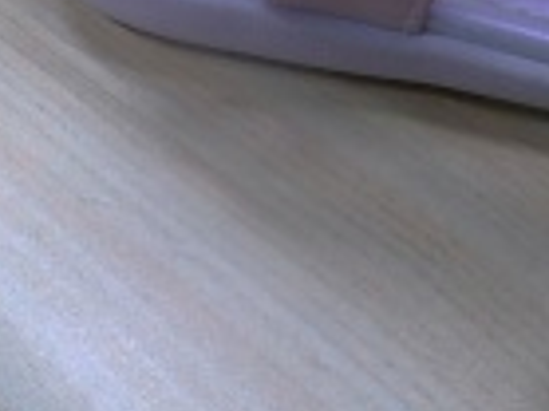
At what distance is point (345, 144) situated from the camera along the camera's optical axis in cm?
12.6

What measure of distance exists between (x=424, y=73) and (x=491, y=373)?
0.144 feet

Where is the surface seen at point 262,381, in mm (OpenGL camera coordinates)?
(-2, -22, -105)

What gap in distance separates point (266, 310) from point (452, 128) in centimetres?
4.0

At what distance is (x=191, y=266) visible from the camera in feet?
0.371

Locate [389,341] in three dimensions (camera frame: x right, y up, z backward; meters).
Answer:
(0.014, -0.017, -0.109)

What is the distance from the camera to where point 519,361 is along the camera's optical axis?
0.109 meters

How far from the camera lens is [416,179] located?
0.123 meters

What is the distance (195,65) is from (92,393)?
54mm

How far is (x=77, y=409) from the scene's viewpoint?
3.98 inches

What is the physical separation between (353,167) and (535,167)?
26 millimetres

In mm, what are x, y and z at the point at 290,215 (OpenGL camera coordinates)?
(2, -2, -119)

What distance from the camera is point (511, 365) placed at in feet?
0.356

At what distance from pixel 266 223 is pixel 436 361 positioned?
29 millimetres

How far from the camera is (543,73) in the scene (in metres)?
0.122

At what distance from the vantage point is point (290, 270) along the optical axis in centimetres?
11.4

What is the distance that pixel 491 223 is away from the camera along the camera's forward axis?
0.393 ft
